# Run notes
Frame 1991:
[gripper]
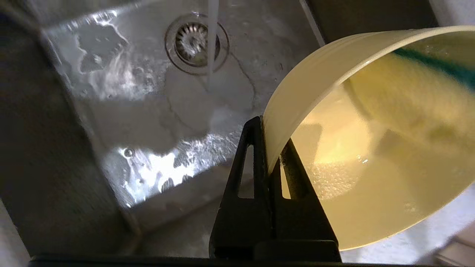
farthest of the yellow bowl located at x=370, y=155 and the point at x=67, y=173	the point at x=67, y=173
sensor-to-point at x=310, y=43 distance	53.2 cm
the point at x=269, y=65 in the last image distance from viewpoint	51.1 cm
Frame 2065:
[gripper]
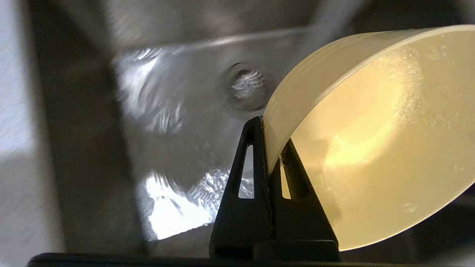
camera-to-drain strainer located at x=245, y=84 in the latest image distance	50.0 cm
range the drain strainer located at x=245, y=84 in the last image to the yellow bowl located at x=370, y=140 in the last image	35.5 cm
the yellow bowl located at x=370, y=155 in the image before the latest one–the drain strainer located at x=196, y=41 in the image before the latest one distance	41.3 cm
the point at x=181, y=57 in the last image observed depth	48.1 cm
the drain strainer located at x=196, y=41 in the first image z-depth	48.4 cm
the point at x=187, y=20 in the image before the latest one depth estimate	48.2 cm
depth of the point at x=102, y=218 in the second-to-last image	33.9 cm
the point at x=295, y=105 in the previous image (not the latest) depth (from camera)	10.3 cm
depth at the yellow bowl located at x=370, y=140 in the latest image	17.2 cm
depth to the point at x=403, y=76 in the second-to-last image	14.4 cm
